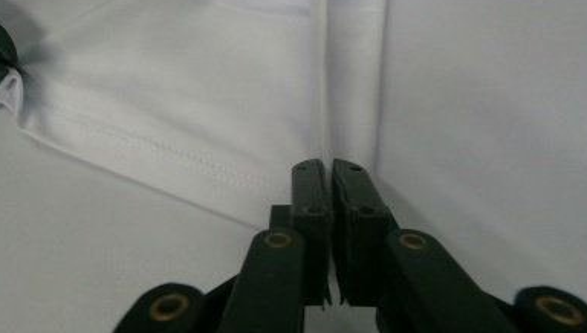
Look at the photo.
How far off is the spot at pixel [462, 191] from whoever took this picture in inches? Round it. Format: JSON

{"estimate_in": 5}

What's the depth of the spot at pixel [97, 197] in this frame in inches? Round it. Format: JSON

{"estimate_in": 5}

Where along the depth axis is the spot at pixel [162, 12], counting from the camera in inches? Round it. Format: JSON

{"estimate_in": 5}

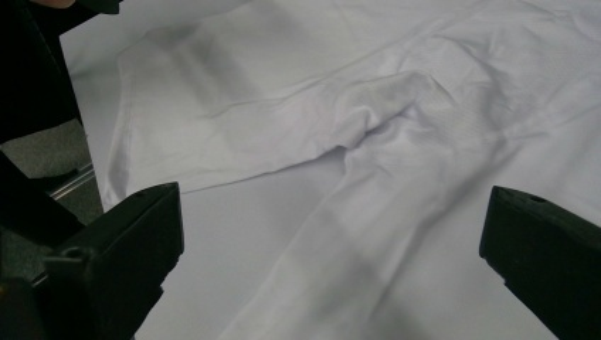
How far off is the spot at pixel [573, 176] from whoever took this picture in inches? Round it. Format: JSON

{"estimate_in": 7}

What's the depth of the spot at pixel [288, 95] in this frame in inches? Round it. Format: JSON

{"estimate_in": 10}

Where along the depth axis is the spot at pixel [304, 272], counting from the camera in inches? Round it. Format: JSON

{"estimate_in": 7}

